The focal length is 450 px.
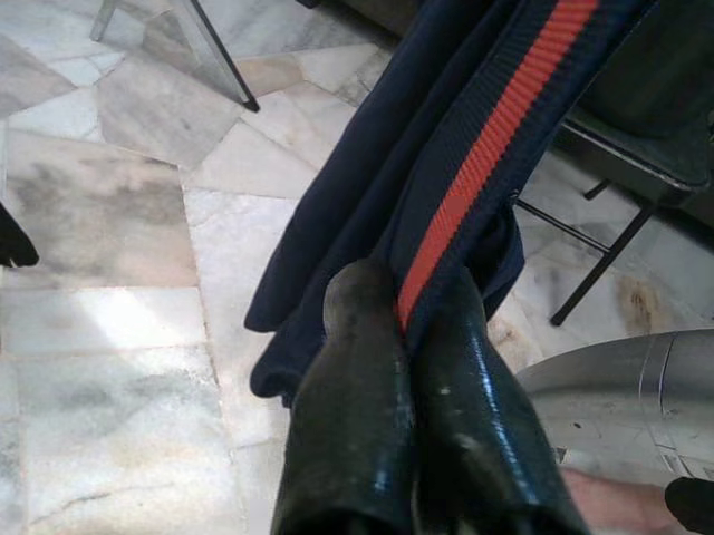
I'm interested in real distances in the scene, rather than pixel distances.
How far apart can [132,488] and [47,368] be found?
0.227 m

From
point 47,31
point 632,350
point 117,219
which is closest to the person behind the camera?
point 632,350

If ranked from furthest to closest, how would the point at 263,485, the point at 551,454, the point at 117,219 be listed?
the point at 117,219 → the point at 263,485 → the point at 551,454

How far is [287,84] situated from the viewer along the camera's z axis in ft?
3.685

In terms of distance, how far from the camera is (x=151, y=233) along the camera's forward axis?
2.766ft

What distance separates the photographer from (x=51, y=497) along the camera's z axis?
612mm

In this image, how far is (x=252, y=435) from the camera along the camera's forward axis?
2.350ft

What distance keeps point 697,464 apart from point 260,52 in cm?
119.7

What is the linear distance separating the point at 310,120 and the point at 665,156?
728 millimetres

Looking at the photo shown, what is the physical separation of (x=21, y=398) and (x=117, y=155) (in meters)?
0.490

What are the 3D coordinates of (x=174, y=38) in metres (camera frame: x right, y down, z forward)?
(-0.448, -0.566, 1.108)

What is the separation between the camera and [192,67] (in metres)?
1.075

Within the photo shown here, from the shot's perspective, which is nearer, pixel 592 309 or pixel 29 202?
pixel 29 202

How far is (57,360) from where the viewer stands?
2.279 ft

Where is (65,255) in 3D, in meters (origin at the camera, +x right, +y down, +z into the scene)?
(-0.507, -0.020, 0.783)

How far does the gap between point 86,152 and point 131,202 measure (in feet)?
0.502

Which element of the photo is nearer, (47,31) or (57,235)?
(57,235)

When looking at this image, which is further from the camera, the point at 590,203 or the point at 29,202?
the point at 590,203

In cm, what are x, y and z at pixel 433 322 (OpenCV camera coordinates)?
(1.1, 0.8, 6.5)

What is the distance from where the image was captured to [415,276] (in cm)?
6.8

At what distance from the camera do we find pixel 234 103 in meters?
1.049

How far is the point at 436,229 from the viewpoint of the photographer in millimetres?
66

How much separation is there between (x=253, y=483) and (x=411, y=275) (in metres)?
0.717
